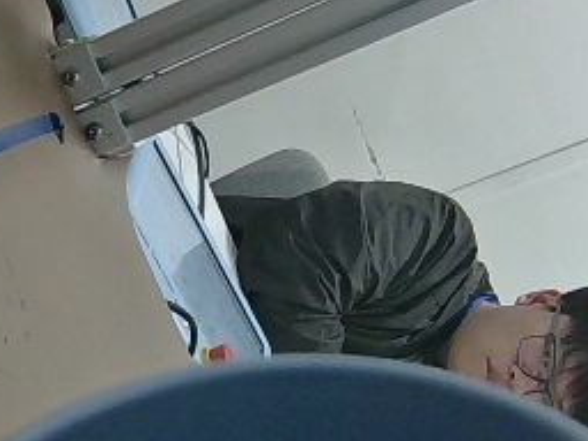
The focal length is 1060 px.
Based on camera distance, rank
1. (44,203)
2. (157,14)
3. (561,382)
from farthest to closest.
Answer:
(561,382) → (157,14) → (44,203)

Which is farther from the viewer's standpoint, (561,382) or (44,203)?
(561,382)

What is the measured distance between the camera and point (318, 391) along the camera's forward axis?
16.8 centimetres

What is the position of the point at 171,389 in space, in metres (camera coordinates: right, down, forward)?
(-0.020, 0.027, 0.168)

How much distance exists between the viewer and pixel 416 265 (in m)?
1.38

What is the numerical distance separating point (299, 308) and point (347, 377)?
1105mm

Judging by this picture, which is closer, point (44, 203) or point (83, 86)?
point (44, 203)

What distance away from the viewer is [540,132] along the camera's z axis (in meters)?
2.49

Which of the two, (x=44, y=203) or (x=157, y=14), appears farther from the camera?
(x=157, y=14)

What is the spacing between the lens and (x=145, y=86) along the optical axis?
578mm

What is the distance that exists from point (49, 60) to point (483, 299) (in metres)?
1.00

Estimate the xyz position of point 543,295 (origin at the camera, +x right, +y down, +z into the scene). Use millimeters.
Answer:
(330, 100, 1457)

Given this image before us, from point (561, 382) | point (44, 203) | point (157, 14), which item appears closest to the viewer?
point (44, 203)

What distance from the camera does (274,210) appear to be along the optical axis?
1.35m

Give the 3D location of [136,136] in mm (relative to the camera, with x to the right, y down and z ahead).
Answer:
(-88, -47, 587)

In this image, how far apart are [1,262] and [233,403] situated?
0.962 ft

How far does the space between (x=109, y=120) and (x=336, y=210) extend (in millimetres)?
776

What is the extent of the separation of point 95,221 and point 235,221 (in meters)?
0.80

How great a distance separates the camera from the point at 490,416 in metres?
0.16

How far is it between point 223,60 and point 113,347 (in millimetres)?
165

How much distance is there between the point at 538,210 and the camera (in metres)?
2.53

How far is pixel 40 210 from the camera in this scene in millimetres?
499

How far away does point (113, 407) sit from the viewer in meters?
0.17
